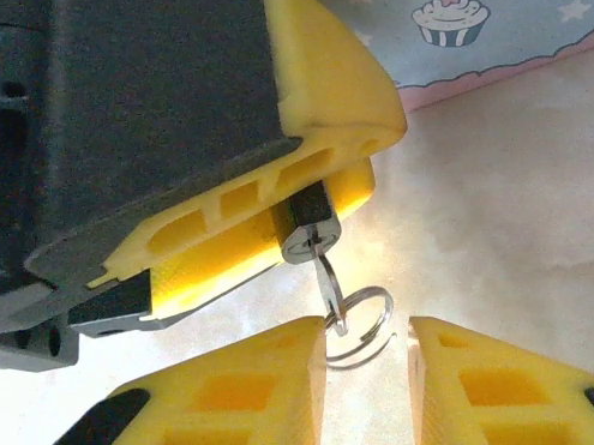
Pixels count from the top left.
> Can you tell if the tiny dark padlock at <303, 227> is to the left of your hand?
yep
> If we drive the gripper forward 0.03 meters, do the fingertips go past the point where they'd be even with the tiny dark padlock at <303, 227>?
yep
